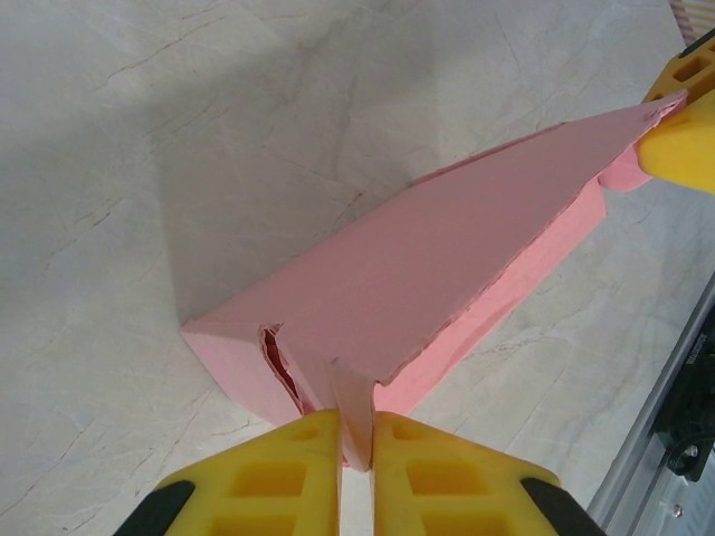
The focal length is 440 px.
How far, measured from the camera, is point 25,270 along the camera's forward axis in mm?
162

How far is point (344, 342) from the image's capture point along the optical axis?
89 mm

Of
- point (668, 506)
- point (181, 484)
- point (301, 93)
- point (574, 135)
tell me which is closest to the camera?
point (181, 484)

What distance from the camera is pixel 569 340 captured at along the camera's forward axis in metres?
0.323

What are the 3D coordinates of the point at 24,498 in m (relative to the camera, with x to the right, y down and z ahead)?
(-0.117, 0.082, 0.156)

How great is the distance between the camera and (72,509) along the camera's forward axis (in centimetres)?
16.2

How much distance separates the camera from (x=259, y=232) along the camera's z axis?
210 millimetres

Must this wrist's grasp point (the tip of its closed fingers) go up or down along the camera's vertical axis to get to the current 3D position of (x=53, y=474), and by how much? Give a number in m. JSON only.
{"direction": "down", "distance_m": 0.040}

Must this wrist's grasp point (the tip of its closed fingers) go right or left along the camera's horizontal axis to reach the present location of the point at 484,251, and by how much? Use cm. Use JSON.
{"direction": "right", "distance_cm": 2.9}

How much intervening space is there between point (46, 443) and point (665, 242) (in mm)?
492

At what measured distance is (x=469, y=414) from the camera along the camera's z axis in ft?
0.873

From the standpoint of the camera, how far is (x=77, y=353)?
0.551 ft

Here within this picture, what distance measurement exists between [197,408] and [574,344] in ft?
0.890

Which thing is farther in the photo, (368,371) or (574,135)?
(574,135)

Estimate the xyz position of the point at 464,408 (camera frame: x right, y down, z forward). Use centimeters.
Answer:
(6.8, 8.4, 26.4)

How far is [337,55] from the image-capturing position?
24.4cm

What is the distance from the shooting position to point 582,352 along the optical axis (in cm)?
33.0

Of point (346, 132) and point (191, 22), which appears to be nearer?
point (191, 22)

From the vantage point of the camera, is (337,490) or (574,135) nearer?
(337,490)

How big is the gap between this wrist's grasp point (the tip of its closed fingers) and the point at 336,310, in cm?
2.9

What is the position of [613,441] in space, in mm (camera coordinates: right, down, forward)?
(206, 135, 340)

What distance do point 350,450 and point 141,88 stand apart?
0.177m

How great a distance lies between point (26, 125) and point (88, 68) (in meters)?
0.035

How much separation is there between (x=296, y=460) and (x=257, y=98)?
0.191 metres

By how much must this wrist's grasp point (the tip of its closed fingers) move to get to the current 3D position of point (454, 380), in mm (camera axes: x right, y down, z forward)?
(61, 31, 169)

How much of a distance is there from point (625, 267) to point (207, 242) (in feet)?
1.139

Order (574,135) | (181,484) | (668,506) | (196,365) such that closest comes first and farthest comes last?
1. (181,484)
2. (574,135)
3. (196,365)
4. (668,506)
